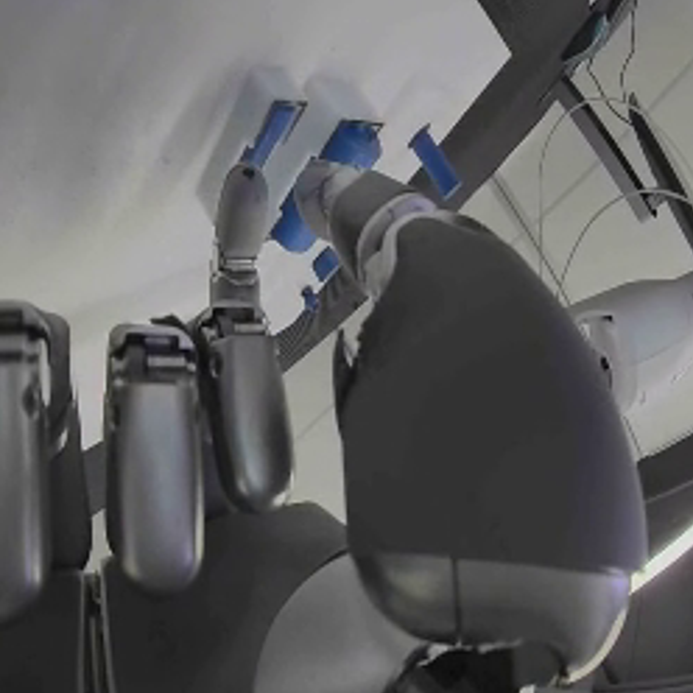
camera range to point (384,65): 16.5cm
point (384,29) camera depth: 14.2cm
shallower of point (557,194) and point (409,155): point (409,155)
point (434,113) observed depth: 26.2cm
